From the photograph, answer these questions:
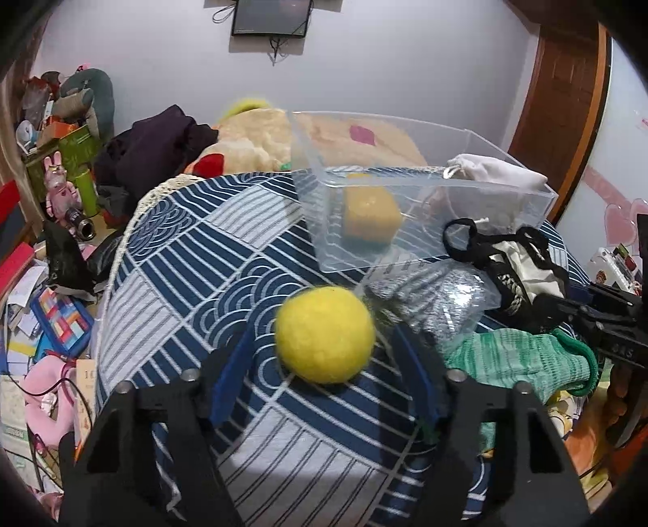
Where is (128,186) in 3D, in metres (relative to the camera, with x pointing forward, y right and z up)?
(0.430, -0.462, 0.179)

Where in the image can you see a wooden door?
[567, 93]

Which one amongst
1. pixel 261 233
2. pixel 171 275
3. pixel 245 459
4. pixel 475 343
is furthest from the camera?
pixel 261 233

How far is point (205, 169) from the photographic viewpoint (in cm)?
49.8

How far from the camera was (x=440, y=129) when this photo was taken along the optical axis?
10.49 inches

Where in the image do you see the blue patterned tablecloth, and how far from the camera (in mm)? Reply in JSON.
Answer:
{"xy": [178, 251], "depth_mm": 177}

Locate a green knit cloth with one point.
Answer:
[519,357]

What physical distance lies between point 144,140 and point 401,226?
0.634 m

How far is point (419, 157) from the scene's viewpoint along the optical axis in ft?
0.966

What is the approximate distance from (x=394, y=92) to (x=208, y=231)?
5.424 feet

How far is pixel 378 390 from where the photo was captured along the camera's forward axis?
121mm

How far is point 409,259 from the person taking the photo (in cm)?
18.5

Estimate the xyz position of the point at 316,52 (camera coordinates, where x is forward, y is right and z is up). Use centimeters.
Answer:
(104.7, -4.7, 120.0)

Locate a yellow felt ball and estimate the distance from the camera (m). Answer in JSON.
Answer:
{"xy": [324, 335], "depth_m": 0.102}

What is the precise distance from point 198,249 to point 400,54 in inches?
67.12

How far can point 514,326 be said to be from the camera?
0.142 metres

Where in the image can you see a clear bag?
(438, 300)

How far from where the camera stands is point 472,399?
6.1cm

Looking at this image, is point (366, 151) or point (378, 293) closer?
point (378, 293)

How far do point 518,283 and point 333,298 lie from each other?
140 millimetres

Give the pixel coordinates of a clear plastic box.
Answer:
(405, 191)

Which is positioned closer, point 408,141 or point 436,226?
point 436,226

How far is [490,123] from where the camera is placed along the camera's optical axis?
1554 millimetres
